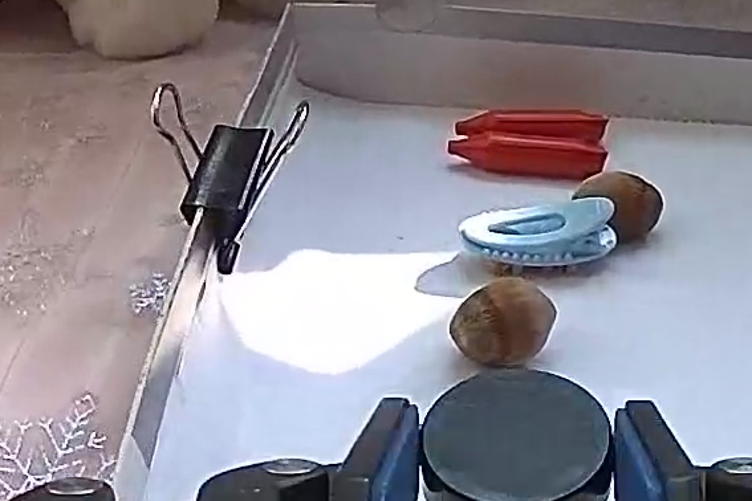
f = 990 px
(1) Give me the width of the brown nut located at (501, 326), please.
Solution: Around 2.2 centimeters.
(2) Compute the depth of the brown nut located at (501, 326) in camera coordinates.
Solution: Around 21.6 centimeters.
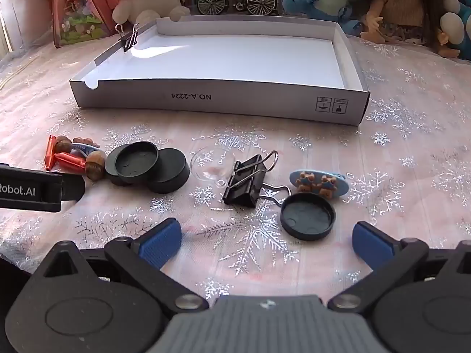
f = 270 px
(3) Compute the depth of the white tray located at (258, 66) in camera coordinates.
Solution: Around 30.9 centimeters.
